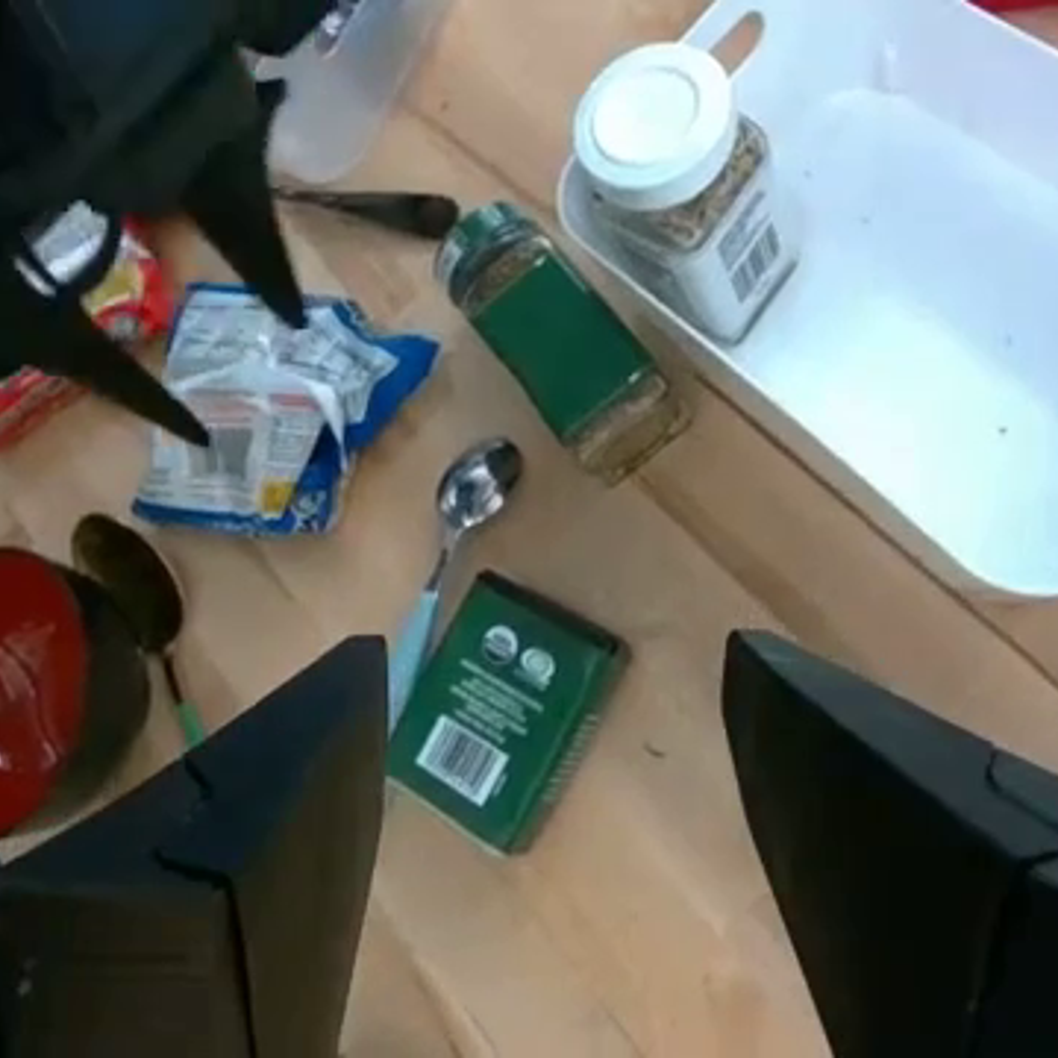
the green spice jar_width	4 cm
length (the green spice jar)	11 cm
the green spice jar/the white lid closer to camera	The white lid
